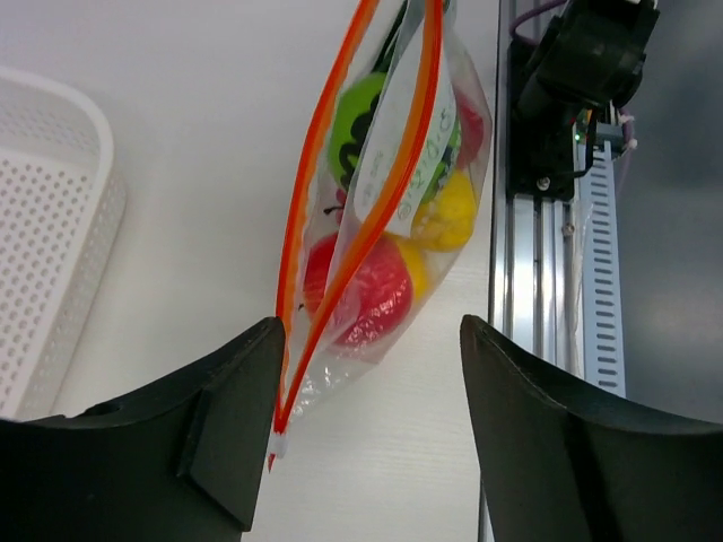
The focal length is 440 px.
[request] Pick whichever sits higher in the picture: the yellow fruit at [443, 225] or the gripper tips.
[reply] the yellow fruit at [443, 225]
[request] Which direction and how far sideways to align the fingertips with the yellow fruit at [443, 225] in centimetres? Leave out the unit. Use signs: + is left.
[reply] -4.9
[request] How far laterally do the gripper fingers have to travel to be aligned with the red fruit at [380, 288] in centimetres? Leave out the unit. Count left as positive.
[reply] -0.6
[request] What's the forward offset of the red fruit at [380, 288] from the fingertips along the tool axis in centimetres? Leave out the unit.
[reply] 8.5
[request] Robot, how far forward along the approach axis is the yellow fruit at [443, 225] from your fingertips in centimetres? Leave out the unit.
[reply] 13.4
